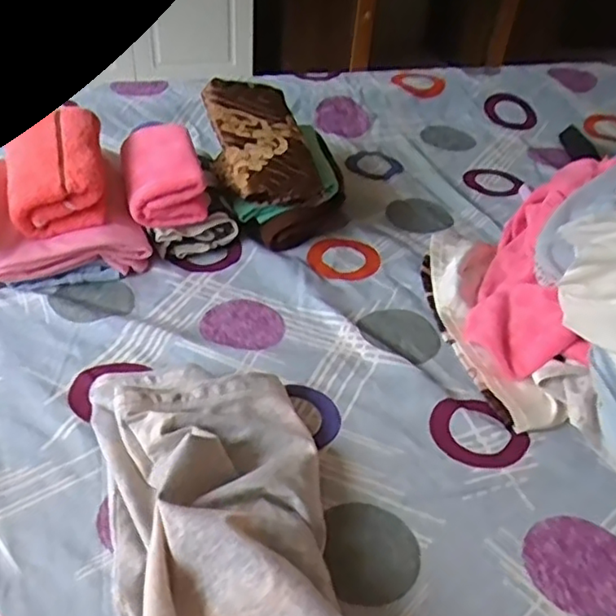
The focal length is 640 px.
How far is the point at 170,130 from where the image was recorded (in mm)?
850

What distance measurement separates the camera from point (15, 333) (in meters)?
0.70

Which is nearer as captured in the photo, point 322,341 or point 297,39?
point 322,341

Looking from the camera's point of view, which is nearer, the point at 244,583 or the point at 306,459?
the point at 244,583

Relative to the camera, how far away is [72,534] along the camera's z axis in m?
0.53

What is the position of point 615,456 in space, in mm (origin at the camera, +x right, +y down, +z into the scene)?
(288, 139, 601)

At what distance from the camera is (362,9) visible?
1.76 m

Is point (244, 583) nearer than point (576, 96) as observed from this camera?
Yes

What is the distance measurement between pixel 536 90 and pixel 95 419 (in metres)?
0.98

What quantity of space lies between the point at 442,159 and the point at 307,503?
2.189ft

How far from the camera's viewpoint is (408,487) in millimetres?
590

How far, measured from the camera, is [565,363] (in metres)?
0.66

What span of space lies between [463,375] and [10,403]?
0.47m

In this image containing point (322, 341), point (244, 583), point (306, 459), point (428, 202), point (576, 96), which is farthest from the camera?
point (576, 96)

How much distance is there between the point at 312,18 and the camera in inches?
69.12

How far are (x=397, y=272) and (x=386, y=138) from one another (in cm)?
35.4

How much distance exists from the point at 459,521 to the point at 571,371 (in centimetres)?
20.3

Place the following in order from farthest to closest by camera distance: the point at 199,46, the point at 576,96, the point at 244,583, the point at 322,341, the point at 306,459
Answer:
the point at 199,46
the point at 576,96
the point at 322,341
the point at 306,459
the point at 244,583

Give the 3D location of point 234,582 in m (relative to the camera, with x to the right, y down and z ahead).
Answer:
(-0.053, 0.197, 0.461)

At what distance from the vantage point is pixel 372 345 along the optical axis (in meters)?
0.71

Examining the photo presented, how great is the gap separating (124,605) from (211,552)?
0.08 metres

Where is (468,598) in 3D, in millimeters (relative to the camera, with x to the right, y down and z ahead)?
(129, 234, 517)

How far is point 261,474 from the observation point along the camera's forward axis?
0.54 m
